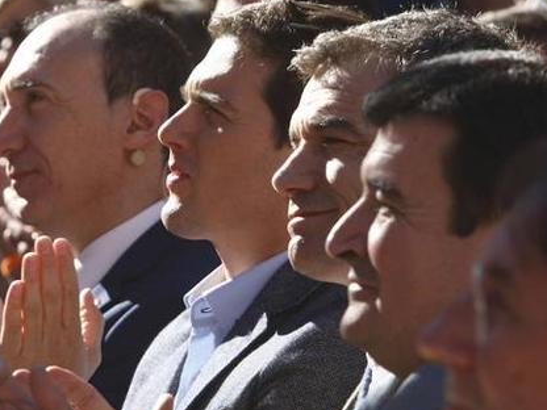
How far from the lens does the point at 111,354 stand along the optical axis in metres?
8.68

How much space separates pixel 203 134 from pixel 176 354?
1.56 feet

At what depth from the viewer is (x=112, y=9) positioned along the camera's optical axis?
9.74 metres

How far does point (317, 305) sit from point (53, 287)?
0.54 metres

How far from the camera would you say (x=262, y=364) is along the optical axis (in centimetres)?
693

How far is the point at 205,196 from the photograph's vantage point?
7.92 metres

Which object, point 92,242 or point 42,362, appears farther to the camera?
point 92,242

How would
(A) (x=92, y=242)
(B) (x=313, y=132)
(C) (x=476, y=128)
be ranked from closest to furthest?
(C) (x=476, y=128), (B) (x=313, y=132), (A) (x=92, y=242)

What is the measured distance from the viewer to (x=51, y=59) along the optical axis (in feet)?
31.2

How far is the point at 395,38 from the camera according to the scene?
6.62 metres

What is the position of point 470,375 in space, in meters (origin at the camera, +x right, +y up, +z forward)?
(0.22, -0.19, 4.29)

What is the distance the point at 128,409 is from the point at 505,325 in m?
3.85

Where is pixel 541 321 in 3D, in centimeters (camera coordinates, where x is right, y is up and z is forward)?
(29, -13, 406)

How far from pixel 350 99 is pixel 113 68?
2.85m

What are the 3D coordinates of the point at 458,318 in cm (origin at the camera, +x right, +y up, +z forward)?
(21, -13, 437)

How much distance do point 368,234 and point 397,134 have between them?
19cm

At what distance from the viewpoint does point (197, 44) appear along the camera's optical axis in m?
10.7

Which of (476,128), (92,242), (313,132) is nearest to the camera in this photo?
(476,128)

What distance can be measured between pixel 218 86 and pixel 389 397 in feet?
7.71

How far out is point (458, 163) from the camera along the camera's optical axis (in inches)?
206

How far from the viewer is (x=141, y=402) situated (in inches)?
308

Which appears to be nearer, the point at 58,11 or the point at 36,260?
the point at 36,260

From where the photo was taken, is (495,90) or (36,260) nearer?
(495,90)
